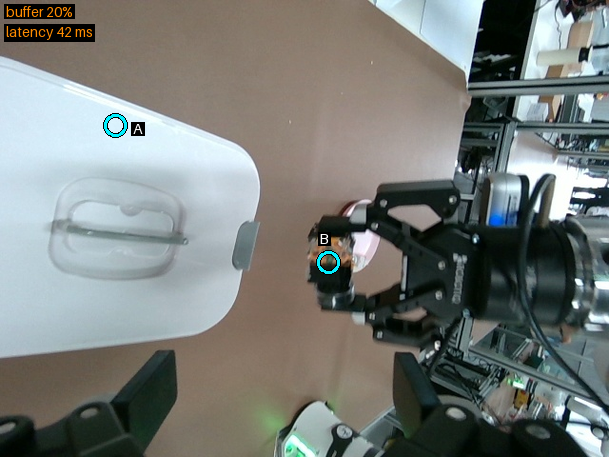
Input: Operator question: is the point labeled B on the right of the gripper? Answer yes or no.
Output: yes
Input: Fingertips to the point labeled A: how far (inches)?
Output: 11.2 inches
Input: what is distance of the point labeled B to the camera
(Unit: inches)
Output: 11.2 inches
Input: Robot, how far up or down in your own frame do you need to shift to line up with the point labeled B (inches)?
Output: up: 1.1 inches
